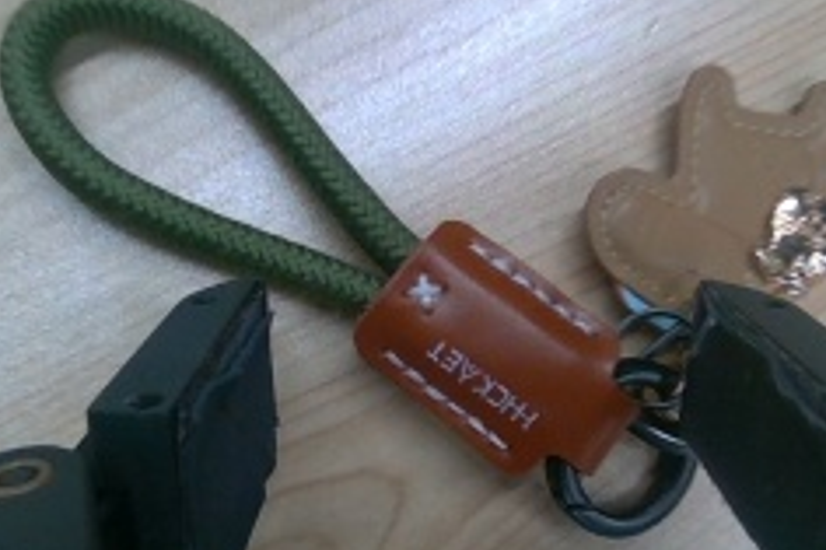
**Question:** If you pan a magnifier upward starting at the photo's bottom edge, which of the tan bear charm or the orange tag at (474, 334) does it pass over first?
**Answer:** the orange tag

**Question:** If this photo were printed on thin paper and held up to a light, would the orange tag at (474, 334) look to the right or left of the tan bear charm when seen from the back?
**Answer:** right

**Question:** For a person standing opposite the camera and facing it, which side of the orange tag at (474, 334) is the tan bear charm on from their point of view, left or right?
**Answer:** left

